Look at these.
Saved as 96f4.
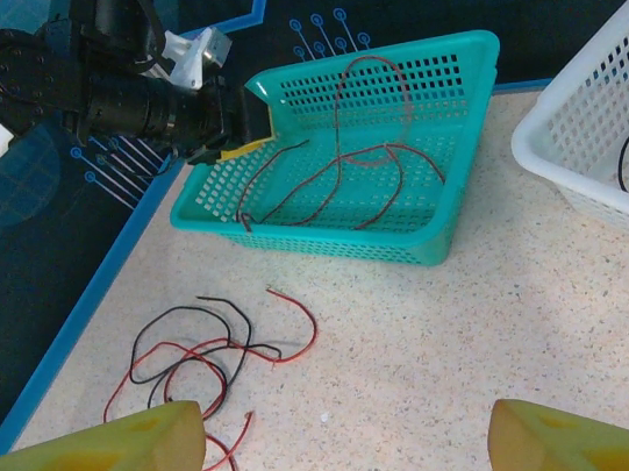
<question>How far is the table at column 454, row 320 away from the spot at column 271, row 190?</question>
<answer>Roughly 33.3 centimeters.</answer>
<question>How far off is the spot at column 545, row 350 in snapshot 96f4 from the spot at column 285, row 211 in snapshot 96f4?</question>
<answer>Approximately 36.6 centimeters.</answer>
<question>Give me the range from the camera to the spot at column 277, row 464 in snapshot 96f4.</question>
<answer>42.7 centimeters, roughly.</answer>
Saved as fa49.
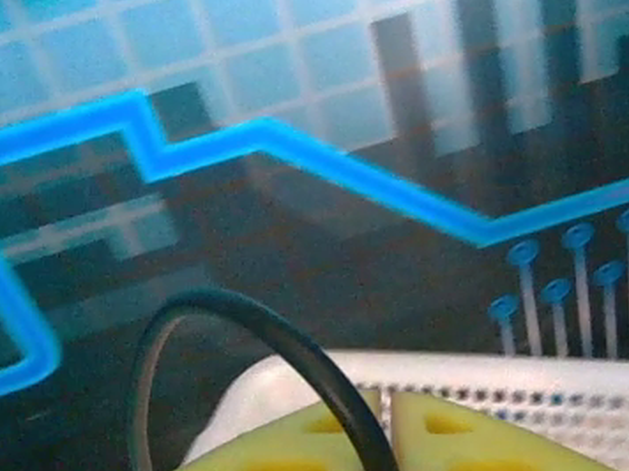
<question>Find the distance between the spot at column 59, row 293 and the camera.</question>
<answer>Its depth is about 39.4 centimeters.</answer>
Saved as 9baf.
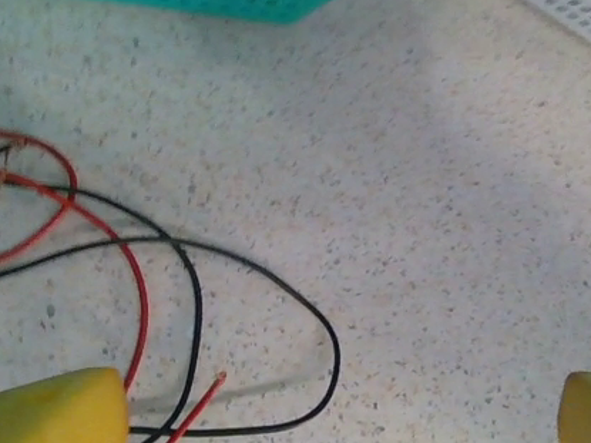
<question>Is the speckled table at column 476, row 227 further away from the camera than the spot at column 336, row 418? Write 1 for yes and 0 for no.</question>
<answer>1</answer>
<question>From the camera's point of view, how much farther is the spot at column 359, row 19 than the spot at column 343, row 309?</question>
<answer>The gap is 4.9 centimeters.</answer>
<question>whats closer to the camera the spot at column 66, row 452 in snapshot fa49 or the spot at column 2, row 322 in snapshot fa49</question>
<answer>That would be the spot at column 2, row 322 in snapshot fa49.</answer>
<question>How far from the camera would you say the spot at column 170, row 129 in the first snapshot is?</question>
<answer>It's roughly 41.5 centimeters from the lens.</answer>
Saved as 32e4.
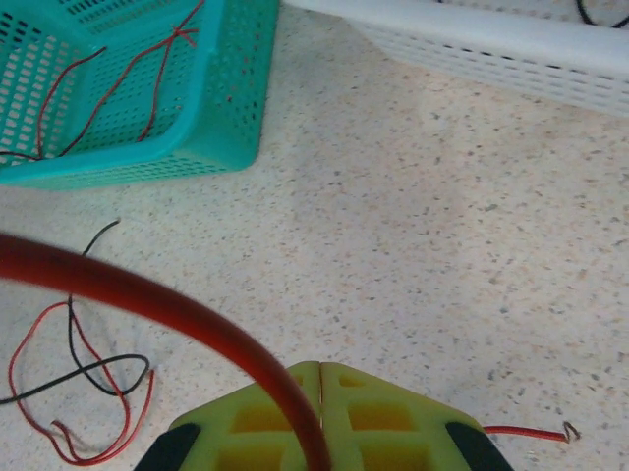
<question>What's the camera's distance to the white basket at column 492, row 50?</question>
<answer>About 15.3 centimeters.</answer>
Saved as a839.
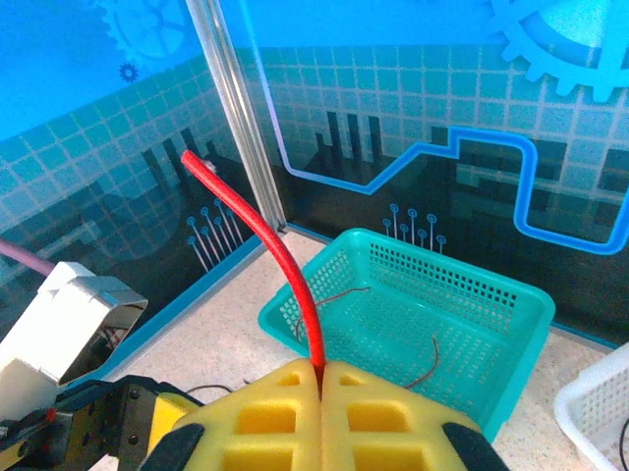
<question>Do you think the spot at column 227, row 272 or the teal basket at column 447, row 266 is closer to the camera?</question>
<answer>The nearer one is the teal basket at column 447, row 266.</answer>
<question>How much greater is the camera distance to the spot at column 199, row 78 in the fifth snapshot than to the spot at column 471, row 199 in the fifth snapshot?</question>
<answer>Approximately 13.7 centimeters.</answer>
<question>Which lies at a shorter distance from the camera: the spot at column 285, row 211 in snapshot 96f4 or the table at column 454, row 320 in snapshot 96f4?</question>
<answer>Pretty sure it's the table at column 454, row 320 in snapshot 96f4.</answer>
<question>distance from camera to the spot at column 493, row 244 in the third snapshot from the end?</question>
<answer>The depth is 33.7 centimeters.</answer>
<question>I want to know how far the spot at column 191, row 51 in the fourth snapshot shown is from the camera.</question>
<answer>Depth: 38.9 centimeters.</answer>
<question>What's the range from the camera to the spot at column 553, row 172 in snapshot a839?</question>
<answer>Depth: 48.3 centimeters.</answer>
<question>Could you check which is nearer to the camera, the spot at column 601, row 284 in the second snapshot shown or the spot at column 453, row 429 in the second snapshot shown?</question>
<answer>The spot at column 453, row 429 in the second snapshot shown.</answer>
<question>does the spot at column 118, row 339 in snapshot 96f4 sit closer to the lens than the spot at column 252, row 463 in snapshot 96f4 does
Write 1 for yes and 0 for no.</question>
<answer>0</answer>
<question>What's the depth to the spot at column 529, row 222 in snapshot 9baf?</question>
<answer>Roughly 35.0 centimeters from the viewpoint.</answer>
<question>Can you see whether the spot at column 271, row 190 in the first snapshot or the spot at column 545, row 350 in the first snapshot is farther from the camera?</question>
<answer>That would be the spot at column 271, row 190 in the first snapshot.</answer>
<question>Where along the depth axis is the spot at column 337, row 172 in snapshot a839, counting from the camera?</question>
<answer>74.2 centimeters.</answer>
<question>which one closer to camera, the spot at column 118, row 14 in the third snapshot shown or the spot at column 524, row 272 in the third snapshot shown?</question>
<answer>Going with the spot at column 118, row 14 in the third snapshot shown.</answer>
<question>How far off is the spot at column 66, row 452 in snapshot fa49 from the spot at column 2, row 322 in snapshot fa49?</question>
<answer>The distance is about 10.9 centimeters.</answer>
